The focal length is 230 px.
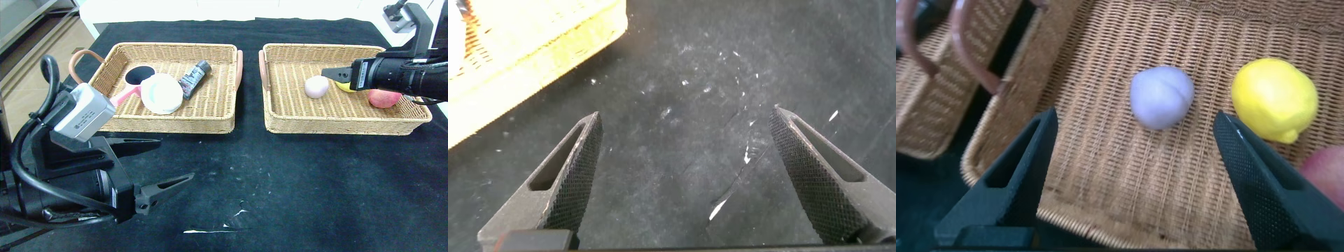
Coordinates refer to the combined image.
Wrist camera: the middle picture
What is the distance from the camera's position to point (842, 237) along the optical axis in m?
0.072

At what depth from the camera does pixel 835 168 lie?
8.2cm

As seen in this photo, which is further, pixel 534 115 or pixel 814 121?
pixel 814 121

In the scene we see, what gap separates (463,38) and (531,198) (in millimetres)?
233

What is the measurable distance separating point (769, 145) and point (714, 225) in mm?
117

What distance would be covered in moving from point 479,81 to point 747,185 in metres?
0.273

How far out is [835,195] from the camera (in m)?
0.074

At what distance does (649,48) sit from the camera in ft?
0.918

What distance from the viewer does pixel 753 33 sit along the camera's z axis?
12.45 inches

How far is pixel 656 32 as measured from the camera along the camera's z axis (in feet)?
0.942

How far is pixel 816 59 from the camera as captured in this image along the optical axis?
328 millimetres

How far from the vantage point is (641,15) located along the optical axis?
0.948 feet

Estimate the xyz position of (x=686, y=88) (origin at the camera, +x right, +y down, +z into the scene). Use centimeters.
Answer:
(2.4, -4.5, 27.7)

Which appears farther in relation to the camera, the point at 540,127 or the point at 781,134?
the point at 540,127

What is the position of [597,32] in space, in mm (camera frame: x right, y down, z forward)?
(-74, -98, 239)

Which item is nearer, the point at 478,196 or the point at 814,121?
the point at 478,196

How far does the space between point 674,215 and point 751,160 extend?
4.39 inches

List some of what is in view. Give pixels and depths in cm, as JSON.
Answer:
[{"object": "tear", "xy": [717, 208], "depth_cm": 24.7}]
